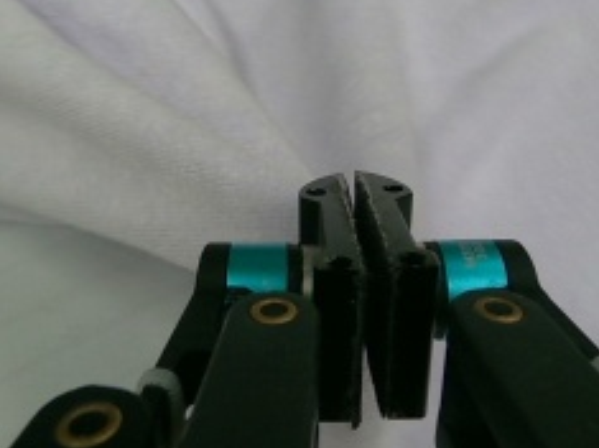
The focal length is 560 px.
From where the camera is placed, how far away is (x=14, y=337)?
0.20 m

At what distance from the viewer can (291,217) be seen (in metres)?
0.15

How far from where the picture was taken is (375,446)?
0.563ft

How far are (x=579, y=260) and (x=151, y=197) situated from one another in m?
0.15

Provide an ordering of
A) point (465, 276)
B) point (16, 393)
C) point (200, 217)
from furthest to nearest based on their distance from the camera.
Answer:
1. point (16, 393)
2. point (200, 217)
3. point (465, 276)

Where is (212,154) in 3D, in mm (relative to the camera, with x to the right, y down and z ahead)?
(-24, -19, 152)

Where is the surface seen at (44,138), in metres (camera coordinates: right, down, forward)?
(-0.079, -0.027, 0.169)

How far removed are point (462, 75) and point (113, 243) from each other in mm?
163

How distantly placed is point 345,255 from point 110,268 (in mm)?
144

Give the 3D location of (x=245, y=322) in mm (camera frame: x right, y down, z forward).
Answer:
(-7, 12, 70)

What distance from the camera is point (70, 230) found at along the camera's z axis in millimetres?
213

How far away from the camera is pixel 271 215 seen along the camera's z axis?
0.15 meters

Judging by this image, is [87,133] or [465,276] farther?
[87,133]

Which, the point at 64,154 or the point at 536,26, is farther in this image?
the point at 536,26

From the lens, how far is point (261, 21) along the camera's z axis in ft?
0.83

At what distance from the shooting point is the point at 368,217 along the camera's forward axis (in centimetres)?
9.8

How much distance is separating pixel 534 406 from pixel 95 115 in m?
0.14

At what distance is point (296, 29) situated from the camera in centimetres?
24.7

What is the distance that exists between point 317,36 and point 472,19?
0.250 feet

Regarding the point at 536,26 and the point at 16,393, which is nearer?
the point at 16,393

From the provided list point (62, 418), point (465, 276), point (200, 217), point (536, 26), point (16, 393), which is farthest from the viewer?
point (536, 26)

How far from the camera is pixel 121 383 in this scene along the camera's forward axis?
18.6 centimetres

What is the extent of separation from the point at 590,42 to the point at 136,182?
212 millimetres
